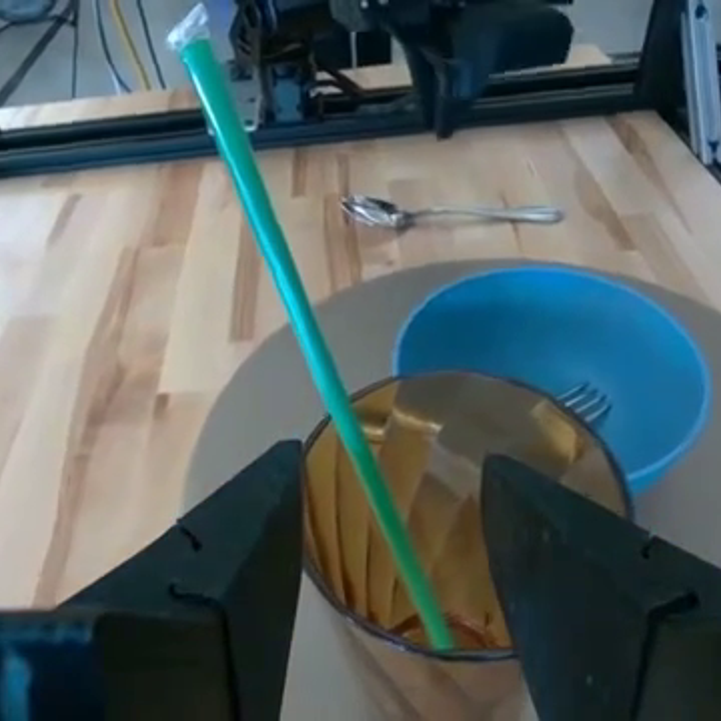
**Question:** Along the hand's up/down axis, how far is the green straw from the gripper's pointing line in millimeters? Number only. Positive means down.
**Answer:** -72

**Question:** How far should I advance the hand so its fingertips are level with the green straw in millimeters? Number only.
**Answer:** 59

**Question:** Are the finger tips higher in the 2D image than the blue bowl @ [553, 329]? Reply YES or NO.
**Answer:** NO

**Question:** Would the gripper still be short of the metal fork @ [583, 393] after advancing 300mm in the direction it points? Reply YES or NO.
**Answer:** NO

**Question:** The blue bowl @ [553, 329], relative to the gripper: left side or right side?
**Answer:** right

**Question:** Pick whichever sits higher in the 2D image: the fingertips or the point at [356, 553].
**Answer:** the fingertips

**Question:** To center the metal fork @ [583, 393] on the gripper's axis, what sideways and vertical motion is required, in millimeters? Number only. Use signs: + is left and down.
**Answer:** (-133, 87)

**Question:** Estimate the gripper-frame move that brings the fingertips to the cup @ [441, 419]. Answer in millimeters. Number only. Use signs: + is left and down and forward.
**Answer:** (-23, 29, 89)

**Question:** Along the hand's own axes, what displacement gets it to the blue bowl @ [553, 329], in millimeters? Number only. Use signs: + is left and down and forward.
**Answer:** (-118, 54, 270)

